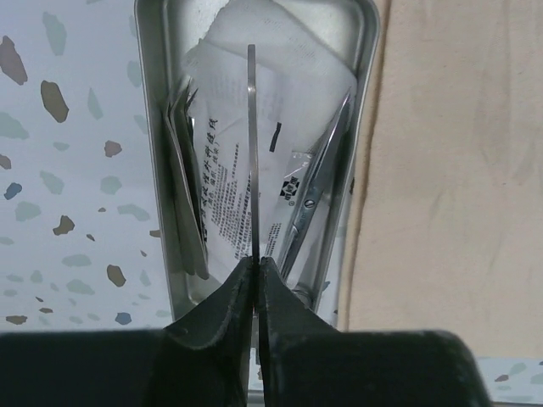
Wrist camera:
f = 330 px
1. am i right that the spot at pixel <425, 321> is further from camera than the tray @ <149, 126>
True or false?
true
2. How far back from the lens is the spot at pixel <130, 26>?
5.7 in
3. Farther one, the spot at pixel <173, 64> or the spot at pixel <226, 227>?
the spot at pixel <226, 227>
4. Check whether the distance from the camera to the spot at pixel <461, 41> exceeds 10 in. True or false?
false
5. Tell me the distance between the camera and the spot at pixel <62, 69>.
6.1 in
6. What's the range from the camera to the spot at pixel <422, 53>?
5.4 in
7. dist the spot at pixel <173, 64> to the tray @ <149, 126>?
1.2 in
